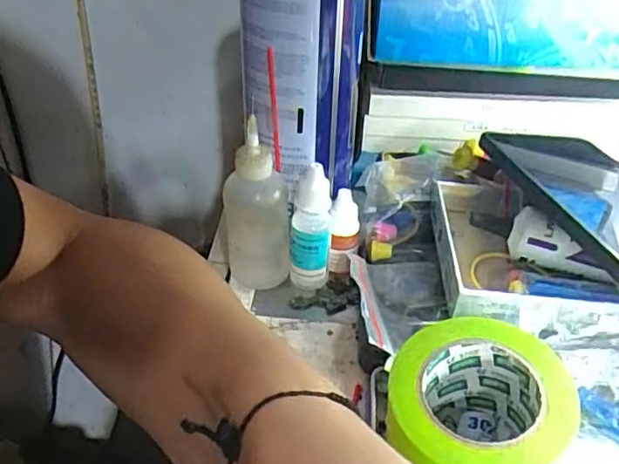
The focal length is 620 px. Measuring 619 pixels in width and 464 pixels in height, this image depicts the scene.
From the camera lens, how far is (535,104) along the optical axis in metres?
0.435

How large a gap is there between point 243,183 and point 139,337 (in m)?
0.105

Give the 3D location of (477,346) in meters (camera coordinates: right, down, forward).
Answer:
(0.066, 0.045, 0.245)

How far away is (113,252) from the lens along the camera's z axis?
31.8cm

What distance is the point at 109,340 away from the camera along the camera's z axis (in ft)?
0.912

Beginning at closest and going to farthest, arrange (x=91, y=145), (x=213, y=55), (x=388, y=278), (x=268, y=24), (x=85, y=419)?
(x=268, y=24) → (x=388, y=278) → (x=213, y=55) → (x=91, y=145) → (x=85, y=419)

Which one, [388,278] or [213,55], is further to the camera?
[213,55]

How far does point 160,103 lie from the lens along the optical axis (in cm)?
60.0

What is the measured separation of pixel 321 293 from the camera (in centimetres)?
36.6

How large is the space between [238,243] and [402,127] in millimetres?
167

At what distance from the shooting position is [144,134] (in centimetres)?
62.1

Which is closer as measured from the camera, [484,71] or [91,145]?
[484,71]

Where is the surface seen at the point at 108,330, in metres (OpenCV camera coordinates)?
(-0.091, 0.045, 0.280)

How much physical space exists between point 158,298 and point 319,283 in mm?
125

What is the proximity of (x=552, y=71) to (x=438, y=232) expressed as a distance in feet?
0.483

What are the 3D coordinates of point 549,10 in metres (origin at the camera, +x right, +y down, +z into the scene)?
(0.146, -0.134, 0.376)

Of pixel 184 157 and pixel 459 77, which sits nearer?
pixel 459 77

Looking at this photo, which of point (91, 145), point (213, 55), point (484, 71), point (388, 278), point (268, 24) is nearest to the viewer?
point (268, 24)

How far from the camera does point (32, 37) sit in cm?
55.7

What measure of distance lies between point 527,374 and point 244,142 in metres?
0.174

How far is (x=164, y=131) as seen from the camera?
0.621 metres

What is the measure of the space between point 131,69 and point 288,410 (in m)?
0.493

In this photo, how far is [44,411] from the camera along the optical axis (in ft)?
2.987
